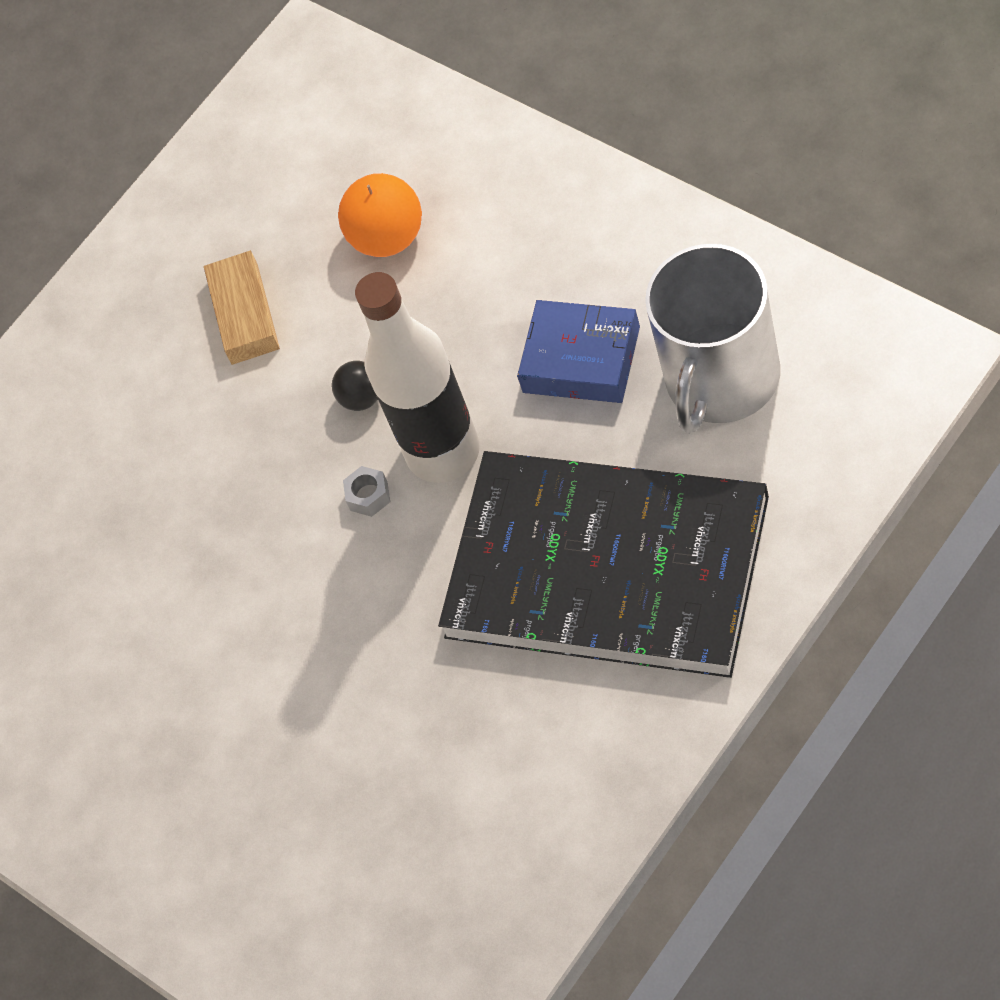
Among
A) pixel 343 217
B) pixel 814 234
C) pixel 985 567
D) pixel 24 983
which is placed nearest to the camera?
pixel 985 567

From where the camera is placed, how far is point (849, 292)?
201.2cm

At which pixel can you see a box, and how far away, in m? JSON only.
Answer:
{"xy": [579, 351], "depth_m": 2.000}

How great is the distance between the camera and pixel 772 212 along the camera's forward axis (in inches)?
120.90

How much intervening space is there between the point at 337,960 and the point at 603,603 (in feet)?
1.061

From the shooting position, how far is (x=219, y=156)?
2.191 m

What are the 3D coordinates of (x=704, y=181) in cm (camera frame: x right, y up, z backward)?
(24.7, 38.5, -311.0)

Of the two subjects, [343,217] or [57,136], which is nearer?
[343,217]

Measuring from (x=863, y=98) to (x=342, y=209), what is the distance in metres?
1.219

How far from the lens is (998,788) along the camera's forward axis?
68.67 inches

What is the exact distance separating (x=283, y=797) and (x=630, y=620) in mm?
287

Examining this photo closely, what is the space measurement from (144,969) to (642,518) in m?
0.492

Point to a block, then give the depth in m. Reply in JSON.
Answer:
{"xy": [241, 307], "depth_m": 2.086}

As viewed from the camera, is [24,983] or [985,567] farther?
[24,983]

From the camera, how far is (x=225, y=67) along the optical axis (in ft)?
10.935

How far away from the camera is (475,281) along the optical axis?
2082 millimetres

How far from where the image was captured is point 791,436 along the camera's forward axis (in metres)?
1.961

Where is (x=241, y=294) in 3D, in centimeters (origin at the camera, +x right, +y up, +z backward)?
(-21.0, 16.7, -209.2)

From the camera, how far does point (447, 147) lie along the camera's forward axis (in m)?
2.151
